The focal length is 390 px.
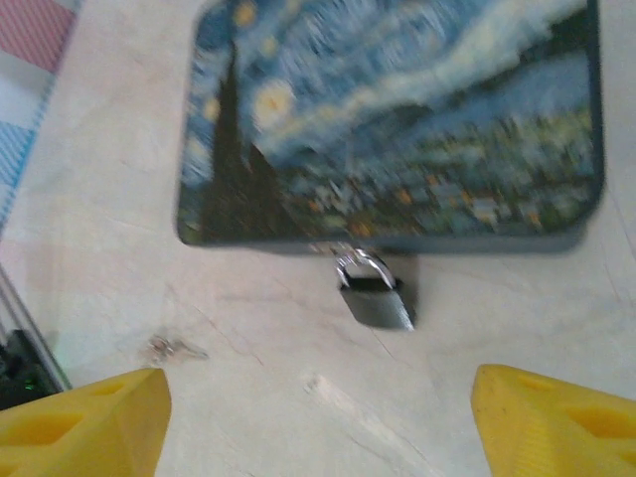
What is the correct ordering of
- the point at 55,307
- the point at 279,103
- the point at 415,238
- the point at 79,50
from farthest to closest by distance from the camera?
1. the point at 79,50
2. the point at 55,307
3. the point at 279,103
4. the point at 415,238

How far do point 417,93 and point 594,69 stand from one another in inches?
1.90

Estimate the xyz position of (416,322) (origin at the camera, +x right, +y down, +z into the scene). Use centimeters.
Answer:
(5.2, 4.1, 19.4)

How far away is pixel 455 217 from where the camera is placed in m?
0.118

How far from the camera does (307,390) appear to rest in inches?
8.82

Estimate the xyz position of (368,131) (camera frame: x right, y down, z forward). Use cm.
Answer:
(1.9, -3.8, 13.9)

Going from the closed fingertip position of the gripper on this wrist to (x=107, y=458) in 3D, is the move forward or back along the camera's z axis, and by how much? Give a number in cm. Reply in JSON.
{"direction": "back", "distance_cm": 2.5}

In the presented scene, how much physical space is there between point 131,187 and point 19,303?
0.247m

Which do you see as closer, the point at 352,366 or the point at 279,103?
the point at 279,103

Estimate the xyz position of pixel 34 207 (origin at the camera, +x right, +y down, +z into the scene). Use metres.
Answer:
(-0.346, -0.041, 0.480)

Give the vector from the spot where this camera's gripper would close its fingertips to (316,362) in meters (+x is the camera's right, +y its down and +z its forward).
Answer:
(0.000, 0.035, 0.131)

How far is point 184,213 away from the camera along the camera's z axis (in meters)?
0.191

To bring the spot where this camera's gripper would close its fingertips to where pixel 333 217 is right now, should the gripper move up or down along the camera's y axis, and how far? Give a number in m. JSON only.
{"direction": "up", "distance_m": 0.043}

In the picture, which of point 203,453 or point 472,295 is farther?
point 203,453

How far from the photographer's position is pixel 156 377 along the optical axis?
0.087m

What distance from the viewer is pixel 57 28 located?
530mm

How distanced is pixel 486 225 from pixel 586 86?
4.4 cm

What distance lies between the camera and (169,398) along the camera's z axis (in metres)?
0.095

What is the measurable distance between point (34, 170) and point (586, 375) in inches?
23.50

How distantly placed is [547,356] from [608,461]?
0.123 m

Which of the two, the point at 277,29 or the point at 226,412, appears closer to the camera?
the point at 277,29

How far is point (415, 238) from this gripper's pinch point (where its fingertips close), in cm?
5.8

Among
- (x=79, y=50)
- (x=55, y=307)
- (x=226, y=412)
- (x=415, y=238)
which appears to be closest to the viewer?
(x=415, y=238)

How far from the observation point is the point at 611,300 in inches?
5.99

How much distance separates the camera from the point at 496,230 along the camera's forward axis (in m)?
0.111

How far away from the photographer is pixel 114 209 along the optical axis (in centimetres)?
37.1

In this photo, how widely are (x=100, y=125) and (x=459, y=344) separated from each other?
0.411 meters
